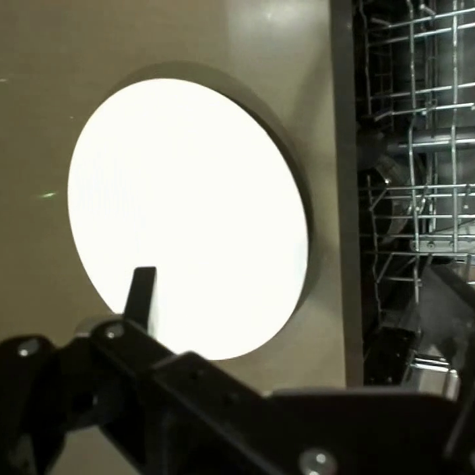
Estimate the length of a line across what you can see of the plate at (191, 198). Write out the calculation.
Physical size ≈ 19.8 cm
Edges: (76, 143), (303, 290)
Size in pixels = √((303 − 76)² + (290 − 143)²) = 270 px
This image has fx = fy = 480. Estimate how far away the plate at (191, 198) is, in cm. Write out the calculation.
Depth = focal length × physical size / size in pixels = 480 × 19.8 / 270 = 35.2 cm
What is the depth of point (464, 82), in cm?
54.5
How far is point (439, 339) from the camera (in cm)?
14.9
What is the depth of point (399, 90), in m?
0.575
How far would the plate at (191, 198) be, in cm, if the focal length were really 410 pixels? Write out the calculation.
Depth = focal length × physical size / size in pixels = 410 × 19.8 / 270 = 30.1 cm
